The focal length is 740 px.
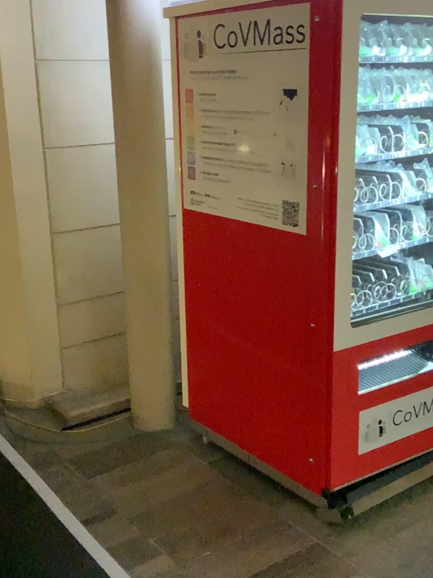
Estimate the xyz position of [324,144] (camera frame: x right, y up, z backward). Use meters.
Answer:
(0.34, 0.46, -2.31)

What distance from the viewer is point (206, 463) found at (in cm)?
314

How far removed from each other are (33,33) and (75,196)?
30.1 inches

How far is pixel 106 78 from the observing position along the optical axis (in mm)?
3435

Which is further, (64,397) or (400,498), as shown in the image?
(64,397)

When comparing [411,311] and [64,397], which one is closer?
[411,311]

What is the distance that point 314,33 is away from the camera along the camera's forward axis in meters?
2.24

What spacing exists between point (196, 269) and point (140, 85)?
777 mm

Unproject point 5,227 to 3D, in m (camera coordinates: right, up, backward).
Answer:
(-0.98, 0.29, -3.44)

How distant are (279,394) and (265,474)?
40 centimetres

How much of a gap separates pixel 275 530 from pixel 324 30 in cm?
170

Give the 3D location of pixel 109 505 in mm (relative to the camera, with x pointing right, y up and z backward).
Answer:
(-403, -816, -2811)

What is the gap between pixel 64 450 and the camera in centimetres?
324

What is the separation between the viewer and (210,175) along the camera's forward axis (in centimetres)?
285

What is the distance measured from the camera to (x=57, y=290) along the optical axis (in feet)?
12.0

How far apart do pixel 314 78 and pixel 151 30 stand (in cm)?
91

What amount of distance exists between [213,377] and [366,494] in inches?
30.3

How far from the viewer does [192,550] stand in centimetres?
254

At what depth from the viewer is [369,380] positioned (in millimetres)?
2777

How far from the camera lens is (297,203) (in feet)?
8.22
